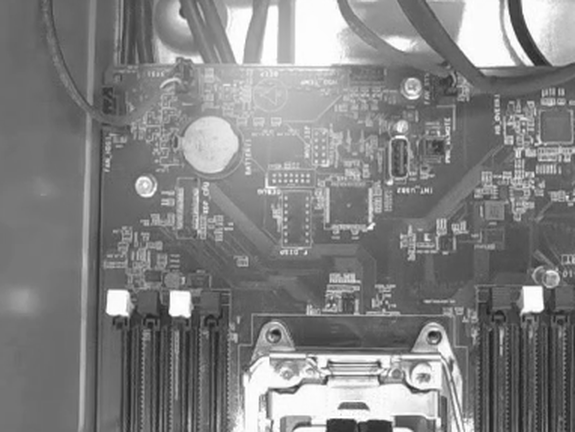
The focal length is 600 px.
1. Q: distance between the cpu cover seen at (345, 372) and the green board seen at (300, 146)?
Around 80 mm
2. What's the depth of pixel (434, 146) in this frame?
Around 204 mm
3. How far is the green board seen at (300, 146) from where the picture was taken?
Around 213 mm
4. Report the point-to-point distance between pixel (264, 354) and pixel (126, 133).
Around 92 mm
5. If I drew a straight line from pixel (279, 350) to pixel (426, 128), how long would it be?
Around 93 mm
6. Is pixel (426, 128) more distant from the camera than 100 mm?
Yes
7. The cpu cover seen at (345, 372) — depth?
Around 203 mm
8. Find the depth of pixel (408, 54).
Around 222 mm
